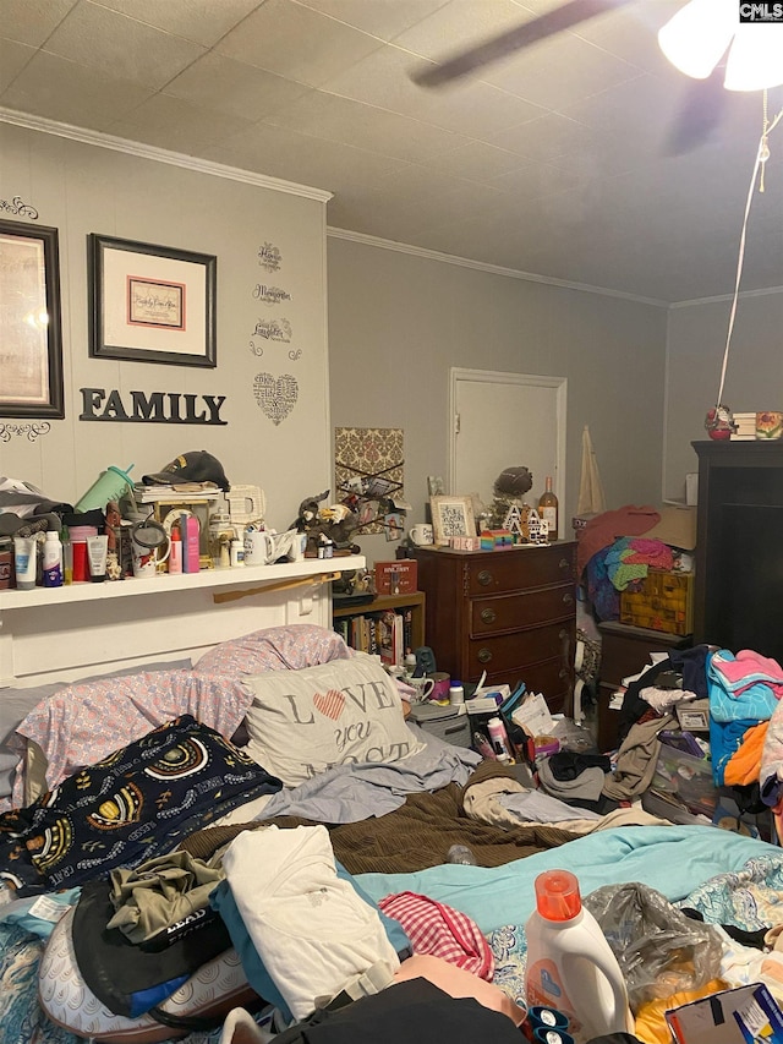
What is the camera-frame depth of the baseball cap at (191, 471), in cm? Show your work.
Edge pixels: (141, 479), (230, 486)
Actual span across the line of sight: about 30.9 cm
Apparent span = sqrt((230 - 141)^2 + (486 - 479)^2) = 89 px
Focal length: about 780 px
Depth = focal length * actual span / apparent span = 780 * 30.9 / 89 = 270.8 cm
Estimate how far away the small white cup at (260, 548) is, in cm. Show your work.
Edge pixels: (258, 529), (258, 566)
Actual span across the line of sight: about 13.2 cm
Apparent span = 566 - 529 = 37 px
Depth = focal length * actual span / apparent span = 780 * 13.2 / 37 = 278.3 cm
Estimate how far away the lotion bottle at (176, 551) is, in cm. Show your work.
Edge pixels: (175, 522), (175, 574)
Actual span across the line of sight: about 17.5 cm
Apparent span = 574 - 522 = 52 px
Depth = focal length * actual span / apparent span = 780 * 17.5 / 52 = 262.5 cm
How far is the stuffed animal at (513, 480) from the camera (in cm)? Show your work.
Edge pixels: (494, 484), (533, 483)
Actual span across the line of sight: about 22.1 cm
Apparent span = sqrt((533 - 494)^2 + (484 - 483)^2) = 39 px
Depth = focal length * actual span / apparent span = 780 * 22.1 / 39 = 442.0 cm
